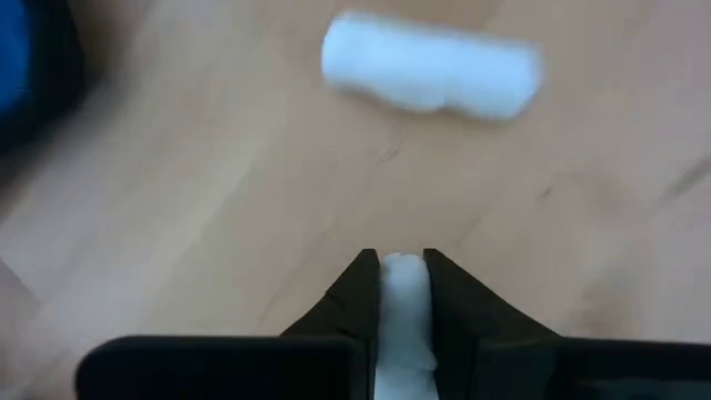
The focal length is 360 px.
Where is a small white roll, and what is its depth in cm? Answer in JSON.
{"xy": [428, 67], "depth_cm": 13.5}
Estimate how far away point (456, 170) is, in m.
0.148
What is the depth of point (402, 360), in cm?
8.5
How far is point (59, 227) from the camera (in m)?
0.177
